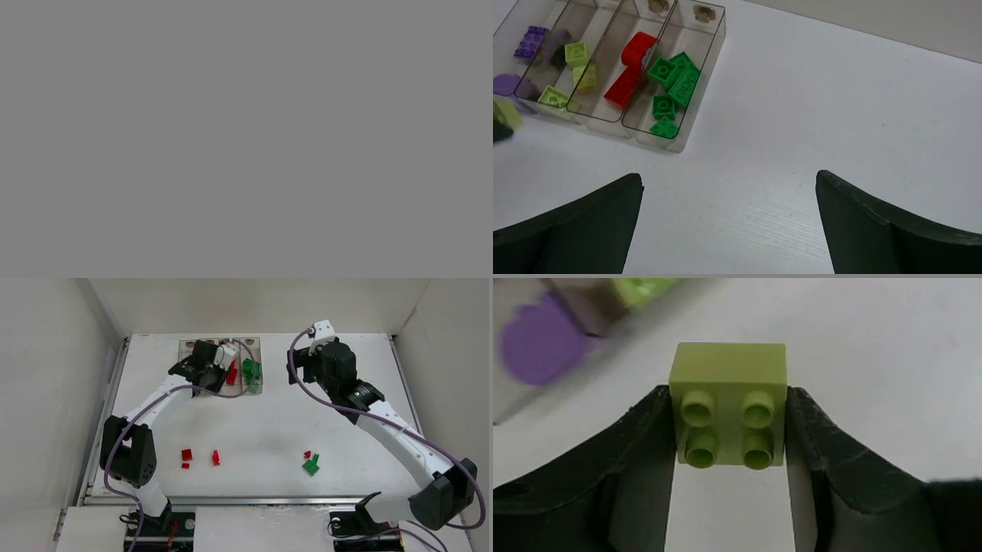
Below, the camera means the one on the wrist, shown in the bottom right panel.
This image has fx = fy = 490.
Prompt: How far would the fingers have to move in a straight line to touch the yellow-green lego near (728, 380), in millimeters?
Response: 20 mm

